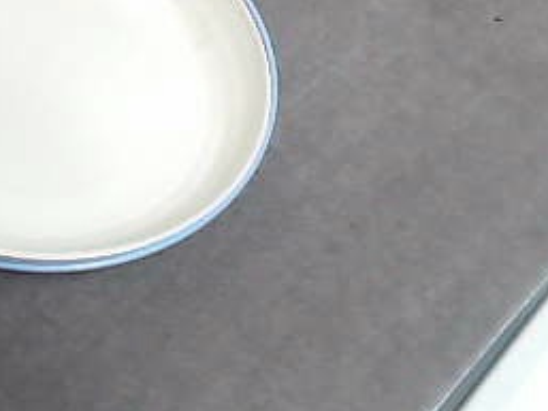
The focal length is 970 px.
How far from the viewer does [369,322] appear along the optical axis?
41.6 centimetres

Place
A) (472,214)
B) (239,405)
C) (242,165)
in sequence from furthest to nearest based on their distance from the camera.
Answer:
(472,214) > (242,165) > (239,405)

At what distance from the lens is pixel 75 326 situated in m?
0.384

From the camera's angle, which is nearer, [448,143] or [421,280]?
[421,280]

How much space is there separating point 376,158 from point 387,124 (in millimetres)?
21

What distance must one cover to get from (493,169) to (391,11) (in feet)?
0.330

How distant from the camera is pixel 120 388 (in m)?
0.376

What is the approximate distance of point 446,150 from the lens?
1.544 feet

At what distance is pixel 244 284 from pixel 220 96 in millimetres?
91

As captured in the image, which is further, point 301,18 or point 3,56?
point 301,18

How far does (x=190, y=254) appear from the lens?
41.1cm

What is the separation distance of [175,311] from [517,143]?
0.198m

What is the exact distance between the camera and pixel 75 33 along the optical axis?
445 mm

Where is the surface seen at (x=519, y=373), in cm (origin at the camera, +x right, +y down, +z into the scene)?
(10.7, 7.4, 42.1)

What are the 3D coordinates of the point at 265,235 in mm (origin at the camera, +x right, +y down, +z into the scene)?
(-4, 13, 424)

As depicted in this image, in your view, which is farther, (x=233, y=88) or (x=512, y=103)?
(x=512, y=103)

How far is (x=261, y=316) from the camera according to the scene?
405mm

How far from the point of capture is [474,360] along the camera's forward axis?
419 millimetres

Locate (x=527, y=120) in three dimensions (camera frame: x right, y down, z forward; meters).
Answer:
(0.129, -0.043, 0.492)

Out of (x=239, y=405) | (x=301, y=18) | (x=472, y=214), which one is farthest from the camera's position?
(x=301, y=18)

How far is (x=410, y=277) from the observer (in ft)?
1.416

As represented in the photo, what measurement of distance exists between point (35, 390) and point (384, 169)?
18.9cm
